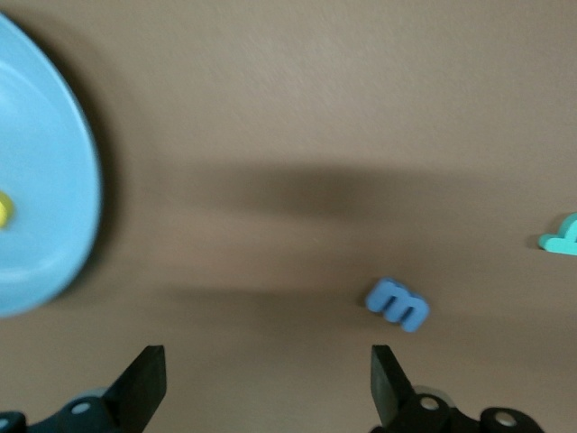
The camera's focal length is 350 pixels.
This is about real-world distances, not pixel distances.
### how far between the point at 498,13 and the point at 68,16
approximately 0.238 m

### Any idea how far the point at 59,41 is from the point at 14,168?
approximately 0.084 m

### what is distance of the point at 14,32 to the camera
approximately 0.181 m

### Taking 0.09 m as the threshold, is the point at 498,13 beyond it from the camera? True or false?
true

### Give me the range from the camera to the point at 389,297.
approximately 0.227 m

